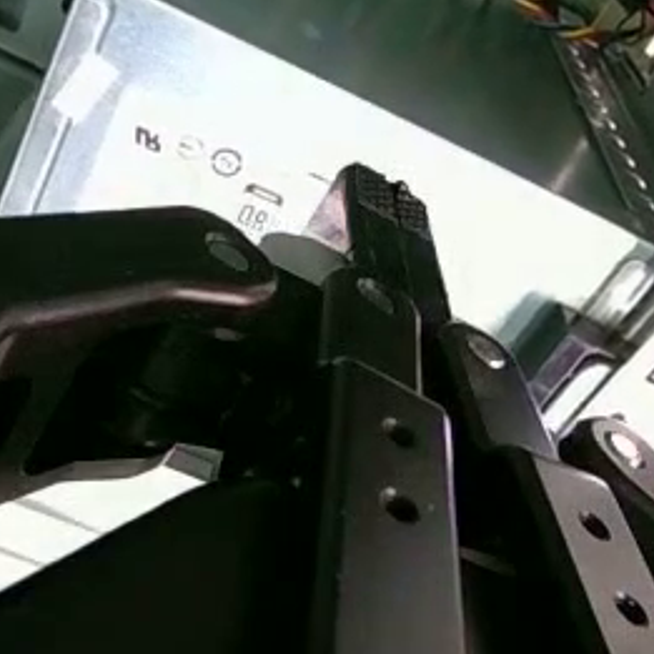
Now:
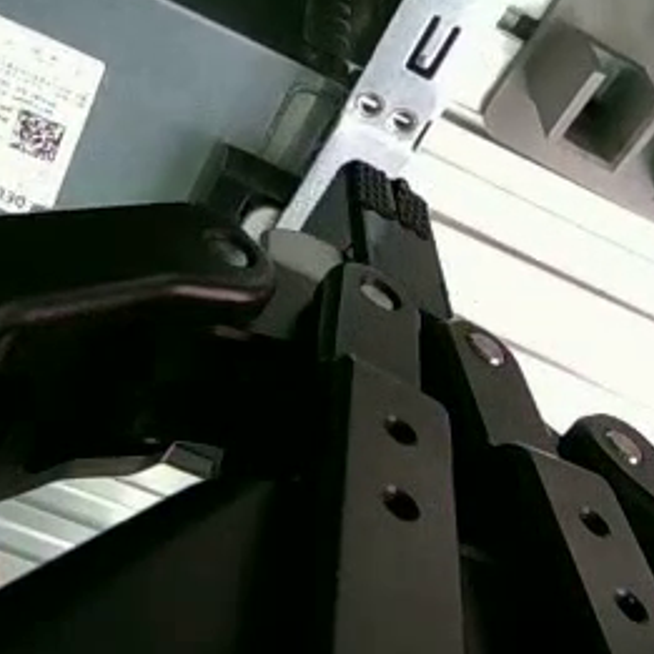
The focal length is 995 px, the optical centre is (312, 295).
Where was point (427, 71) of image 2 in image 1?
out of view
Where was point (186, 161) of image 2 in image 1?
[517, 314]
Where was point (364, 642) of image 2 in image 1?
on the gripper
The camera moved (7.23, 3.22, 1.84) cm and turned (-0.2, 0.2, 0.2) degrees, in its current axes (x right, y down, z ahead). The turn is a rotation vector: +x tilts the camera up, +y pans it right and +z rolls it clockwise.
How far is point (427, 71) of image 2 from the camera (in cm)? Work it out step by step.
Same point in image 1: out of view, so can't triangulate
Depth ≈ 18.2 cm
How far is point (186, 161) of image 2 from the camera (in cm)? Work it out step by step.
Same point in image 1: (517, 314)
Lens distortion: small
Corrected for the turn = (517, 314) rotated by (0.2, -0.2, -0.2) degrees = (513, 310)
Shift in x = 513 - 186 = 327 px
Pixels from centre = 513 - 312 = 201 px
Depth = (focal length * move right - pixels from centre * move ahead) / shift = (995 * 7.23 - 201 * 1.84) / 327 = (7193.85 - 369.84) / 327 = 6824.01 / 327 = 20.9 cm
